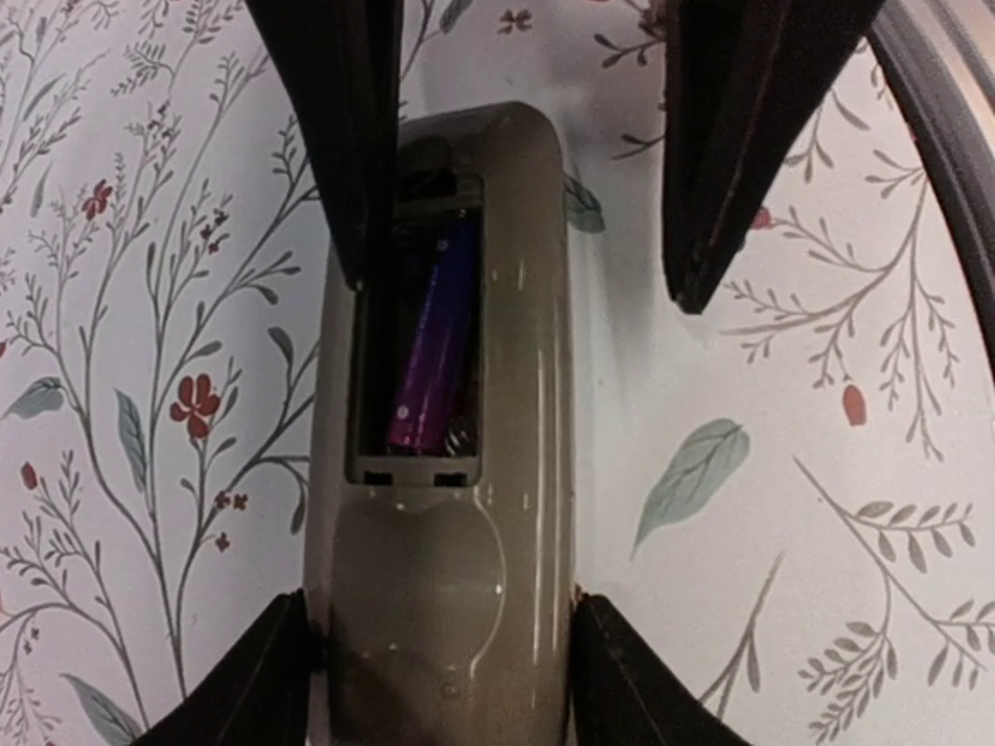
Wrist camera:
how much further forward from the jaw tips to the dark purple battery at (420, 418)
Use cm.

1.8 centimetres

how far sideways is the dark purple battery from the tool tip
Use cm.

0.4 centimetres to the left

Compute the up-down displacement of the dark purple battery from the gripper's pointing axis in the tool frame.
[A] 3.2 centimetres down
[B] 3.2 centimetres up

B

